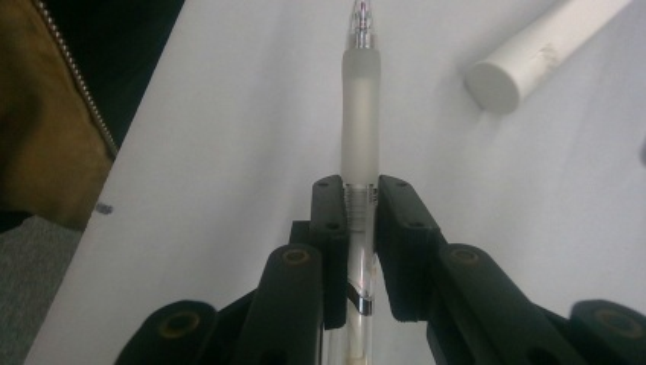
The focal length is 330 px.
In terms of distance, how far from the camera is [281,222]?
0.14m

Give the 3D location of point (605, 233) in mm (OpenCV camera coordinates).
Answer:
(148, 27, 172)

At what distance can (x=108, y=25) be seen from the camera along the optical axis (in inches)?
5.65

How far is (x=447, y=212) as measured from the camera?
15.6cm

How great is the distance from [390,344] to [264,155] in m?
0.10

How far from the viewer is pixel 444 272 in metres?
0.07

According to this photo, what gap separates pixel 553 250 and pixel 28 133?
0.906ft

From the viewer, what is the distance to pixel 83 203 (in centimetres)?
19.1

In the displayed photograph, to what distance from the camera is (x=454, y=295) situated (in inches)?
2.46

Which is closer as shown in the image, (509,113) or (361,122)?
(361,122)

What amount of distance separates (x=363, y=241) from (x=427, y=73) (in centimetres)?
9.3

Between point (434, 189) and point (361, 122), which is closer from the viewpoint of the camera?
point (361, 122)

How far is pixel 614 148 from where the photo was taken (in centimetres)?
17.0

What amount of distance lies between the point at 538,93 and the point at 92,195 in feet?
0.80

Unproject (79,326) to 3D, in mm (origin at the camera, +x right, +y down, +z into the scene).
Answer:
(-98, 58, 132)

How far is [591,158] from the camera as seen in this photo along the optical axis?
168 mm

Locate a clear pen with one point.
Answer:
(360, 114)

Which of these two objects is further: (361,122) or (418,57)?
(418,57)
